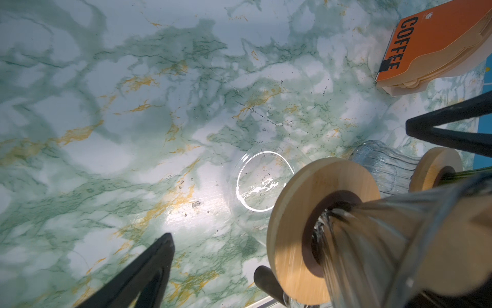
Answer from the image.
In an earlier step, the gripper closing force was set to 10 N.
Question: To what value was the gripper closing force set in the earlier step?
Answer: It was set to 10 N.

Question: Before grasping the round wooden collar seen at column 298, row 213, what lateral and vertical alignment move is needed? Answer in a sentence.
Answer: Depth aside, aligning with the round wooden collar seen at column 298, row 213 needs a move of 2.8cm right and 0.0cm up.

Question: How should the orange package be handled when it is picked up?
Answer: It should be gripped gently and evenly so that the packaging is not crushed or torn.

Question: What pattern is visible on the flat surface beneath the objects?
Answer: The surface has a marble-like pattern with green and golden veins on a pale background.

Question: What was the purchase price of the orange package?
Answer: The photo cannot show its price.

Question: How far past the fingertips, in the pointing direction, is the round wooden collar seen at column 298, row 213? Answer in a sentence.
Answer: Looking down the gripper's axis, the fingertips are behind the round wooden collar seen at column 298, row 213 by 1.8cm.

